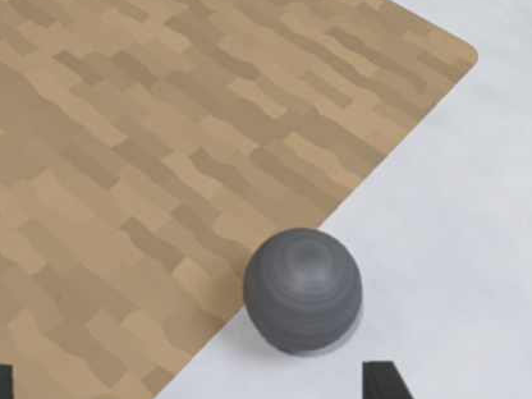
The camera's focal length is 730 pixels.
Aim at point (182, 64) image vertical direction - Up.
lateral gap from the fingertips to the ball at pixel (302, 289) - Right by 3.0cm.
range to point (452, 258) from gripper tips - 16.1cm.
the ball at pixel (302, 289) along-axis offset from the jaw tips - 6.9cm.
